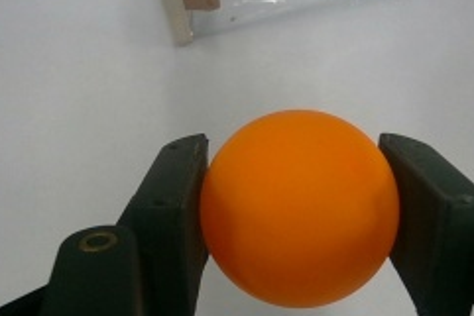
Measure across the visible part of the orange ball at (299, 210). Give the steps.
Real span ≈ 4.4 cm
Opposite edges: (299, 110), (299, 307)
Span in the image = 307 − 110 = 197 px
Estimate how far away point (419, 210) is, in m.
0.085
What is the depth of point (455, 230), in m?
0.076
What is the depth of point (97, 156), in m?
0.243
